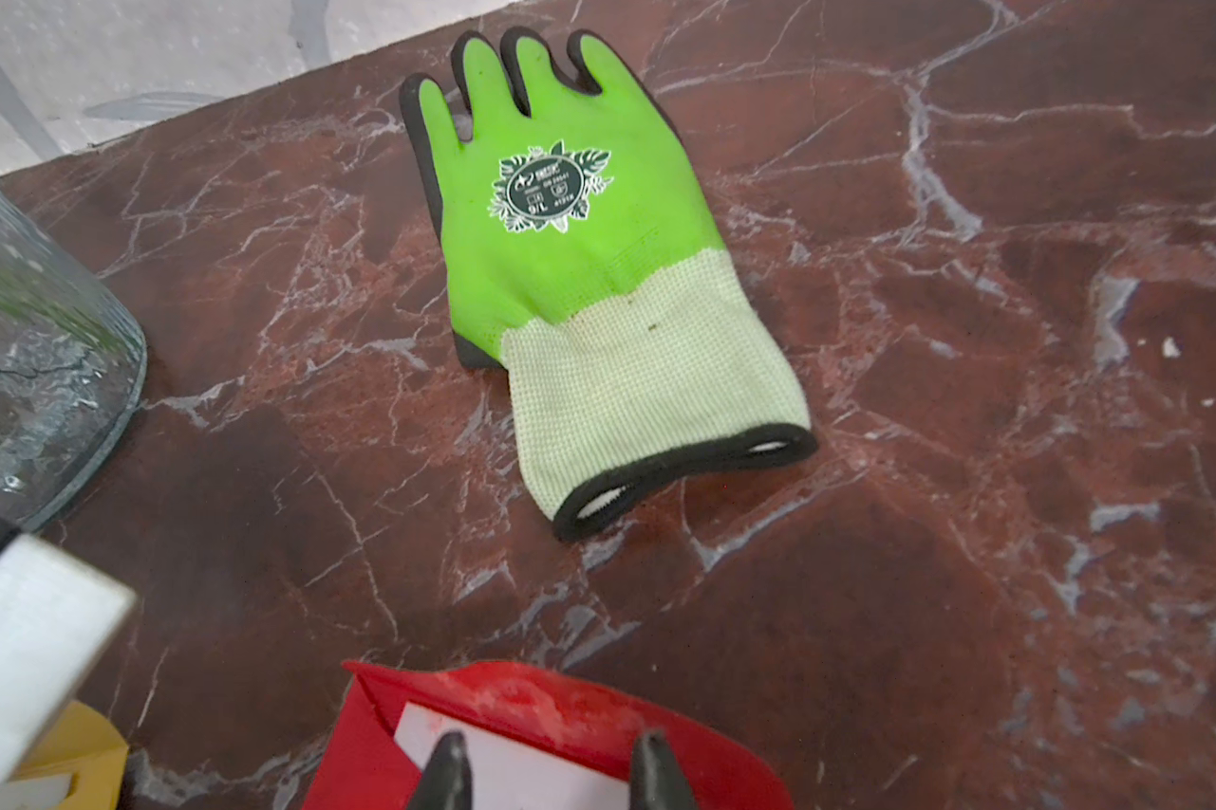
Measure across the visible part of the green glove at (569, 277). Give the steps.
Real span ~ 9.1 cm
Edge pixels: (455, 333), (708, 210)
Apparent span = sqrt((708 - 455)**2 + (333 - 210)**2) = 281 px
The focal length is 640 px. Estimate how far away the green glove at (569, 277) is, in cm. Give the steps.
Depth = focal length * real span / apparent span = 640 * 9.1 / 281 = 20.7 cm
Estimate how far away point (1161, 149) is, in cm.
19.7
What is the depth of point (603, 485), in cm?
16.3
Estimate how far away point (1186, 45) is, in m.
0.216
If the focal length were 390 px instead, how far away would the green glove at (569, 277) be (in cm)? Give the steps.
Depth = focal length * real span / apparent span = 390 * 9.1 / 281 = 12.6 cm
